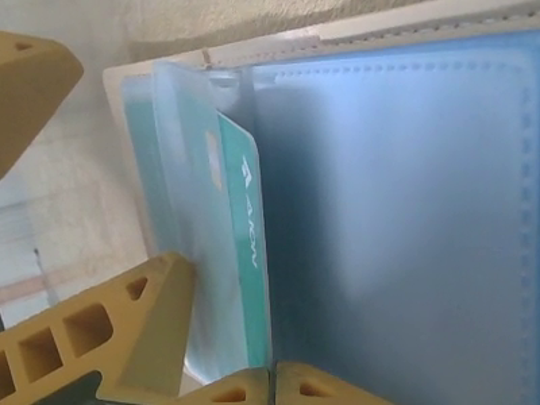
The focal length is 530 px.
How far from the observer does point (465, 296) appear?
2.65 inches

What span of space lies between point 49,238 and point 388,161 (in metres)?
0.502

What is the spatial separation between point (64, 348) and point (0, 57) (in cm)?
11.2

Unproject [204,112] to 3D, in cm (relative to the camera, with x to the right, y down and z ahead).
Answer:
(-1.4, -1.9, 11.0)

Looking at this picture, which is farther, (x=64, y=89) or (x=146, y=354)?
(x=64, y=89)

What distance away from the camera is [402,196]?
0.238 feet

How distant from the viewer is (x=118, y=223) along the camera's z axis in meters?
0.244

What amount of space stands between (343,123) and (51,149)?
1.037 ft

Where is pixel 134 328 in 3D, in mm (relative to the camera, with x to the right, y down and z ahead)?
(-32, 30, 125)

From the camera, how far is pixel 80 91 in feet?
0.775

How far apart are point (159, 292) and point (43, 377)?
31 mm

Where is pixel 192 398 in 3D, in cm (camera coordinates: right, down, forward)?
(-1.1, 2.9, 7.9)

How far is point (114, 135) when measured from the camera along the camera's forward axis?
0.687 feet

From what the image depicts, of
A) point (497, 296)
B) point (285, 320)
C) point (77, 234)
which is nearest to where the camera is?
point (497, 296)

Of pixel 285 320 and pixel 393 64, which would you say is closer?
pixel 393 64

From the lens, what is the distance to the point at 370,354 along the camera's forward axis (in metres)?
0.089

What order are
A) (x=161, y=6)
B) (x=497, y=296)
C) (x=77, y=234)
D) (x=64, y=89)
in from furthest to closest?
(x=77, y=234)
(x=64, y=89)
(x=161, y=6)
(x=497, y=296)

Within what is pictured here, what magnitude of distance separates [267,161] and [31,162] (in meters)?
0.433

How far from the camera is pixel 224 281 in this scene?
126 millimetres

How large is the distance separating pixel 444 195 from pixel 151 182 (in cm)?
10.7

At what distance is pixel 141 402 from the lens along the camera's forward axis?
4.93 inches

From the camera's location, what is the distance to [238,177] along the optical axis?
3.69 inches

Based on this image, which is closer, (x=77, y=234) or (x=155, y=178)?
(x=155, y=178)
